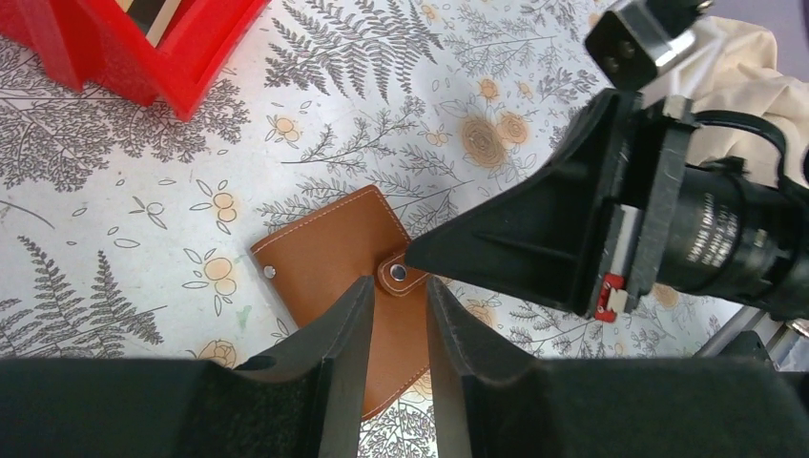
The red bin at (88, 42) is located 0.165m from the end effector's fingertips.
To reach the card holder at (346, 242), the hand has to go left.
Along where the gripper points, the separation between its tips and the card holder is 0.057m.
